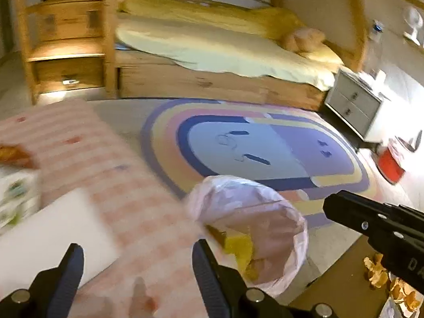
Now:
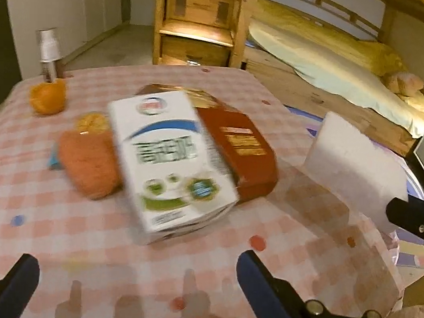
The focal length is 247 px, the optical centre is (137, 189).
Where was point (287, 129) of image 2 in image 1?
[88, 171]
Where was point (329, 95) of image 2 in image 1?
[216, 75]
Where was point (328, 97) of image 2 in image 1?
[214, 77]
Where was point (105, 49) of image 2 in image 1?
out of view
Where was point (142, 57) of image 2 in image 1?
[22, 87]
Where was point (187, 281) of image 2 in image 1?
out of view
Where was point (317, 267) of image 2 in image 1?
out of view
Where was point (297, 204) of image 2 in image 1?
hidden
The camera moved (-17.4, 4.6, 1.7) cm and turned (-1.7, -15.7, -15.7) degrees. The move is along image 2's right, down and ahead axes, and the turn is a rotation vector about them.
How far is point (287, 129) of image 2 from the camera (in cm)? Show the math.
Match in image 1: (88, 171)
Lens distortion: too large to triangulate
Depth by eye ≈ 28.8 cm
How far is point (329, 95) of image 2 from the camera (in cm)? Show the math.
Match in image 1: (216, 75)
Lens distortion: too large to triangulate
Depth by eye ≈ 100.8 cm
